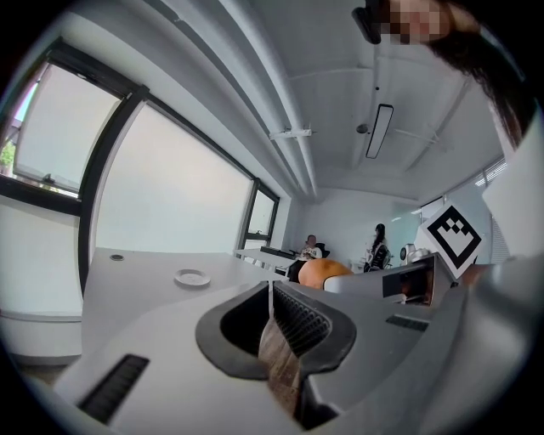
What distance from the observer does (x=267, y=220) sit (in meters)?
2.42

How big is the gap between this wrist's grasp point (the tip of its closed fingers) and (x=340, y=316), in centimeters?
6.4

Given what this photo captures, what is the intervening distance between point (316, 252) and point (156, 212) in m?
2.55

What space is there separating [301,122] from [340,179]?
2.72 m

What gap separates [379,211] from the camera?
264.4 centimetres

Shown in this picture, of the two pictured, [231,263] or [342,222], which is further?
[342,222]

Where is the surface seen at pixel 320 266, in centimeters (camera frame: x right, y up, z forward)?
(6.3, -6.4, 15.7)

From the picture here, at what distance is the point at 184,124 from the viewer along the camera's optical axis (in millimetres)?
793

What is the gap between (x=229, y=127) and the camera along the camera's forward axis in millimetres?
908

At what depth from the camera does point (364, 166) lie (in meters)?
2.95

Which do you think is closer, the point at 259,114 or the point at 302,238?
the point at 259,114

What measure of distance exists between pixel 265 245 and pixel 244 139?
6.262 ft

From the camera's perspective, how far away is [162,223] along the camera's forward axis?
861 millimetres

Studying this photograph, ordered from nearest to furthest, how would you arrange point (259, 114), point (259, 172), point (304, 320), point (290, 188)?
point (304, 320)
point (259, 114)
point (259, 172)
point (290, 188)

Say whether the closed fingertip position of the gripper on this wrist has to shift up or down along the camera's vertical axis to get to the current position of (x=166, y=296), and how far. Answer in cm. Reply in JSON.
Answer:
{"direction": "down", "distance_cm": 18.1}

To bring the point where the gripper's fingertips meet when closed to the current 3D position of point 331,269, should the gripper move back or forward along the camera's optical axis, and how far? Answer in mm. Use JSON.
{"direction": "forward", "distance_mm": 35}

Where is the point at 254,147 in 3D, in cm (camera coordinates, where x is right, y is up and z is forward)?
(-19.2, 74.9, 125.4)

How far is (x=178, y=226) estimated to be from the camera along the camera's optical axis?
987mm

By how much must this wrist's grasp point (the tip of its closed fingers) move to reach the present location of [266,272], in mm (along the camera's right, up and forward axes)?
(-48, -299, 682)

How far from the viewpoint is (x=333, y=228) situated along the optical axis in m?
2.97

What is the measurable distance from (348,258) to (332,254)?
0.40 m

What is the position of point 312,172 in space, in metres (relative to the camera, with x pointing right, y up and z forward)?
(0.573, 0.653, 1.755)

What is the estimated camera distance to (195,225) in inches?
45.21

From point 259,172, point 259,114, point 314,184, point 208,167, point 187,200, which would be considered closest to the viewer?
point 259,114

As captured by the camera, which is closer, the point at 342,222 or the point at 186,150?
the point at 186,150

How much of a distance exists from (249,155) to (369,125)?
7.353ft

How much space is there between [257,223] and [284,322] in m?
2.06
